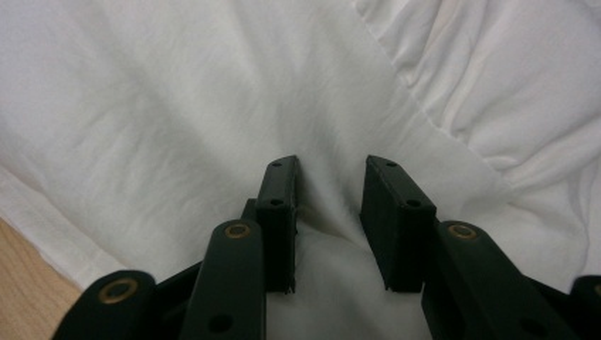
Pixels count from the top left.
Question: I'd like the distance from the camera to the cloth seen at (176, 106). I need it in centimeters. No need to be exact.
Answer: Approximately 14 cm.

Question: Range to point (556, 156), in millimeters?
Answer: Approximately 126 mm.

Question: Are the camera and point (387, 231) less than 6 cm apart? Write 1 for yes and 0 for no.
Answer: 0

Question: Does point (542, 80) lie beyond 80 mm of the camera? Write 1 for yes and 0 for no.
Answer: 1

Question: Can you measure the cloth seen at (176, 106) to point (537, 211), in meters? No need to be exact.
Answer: Approximately 0.16 m.

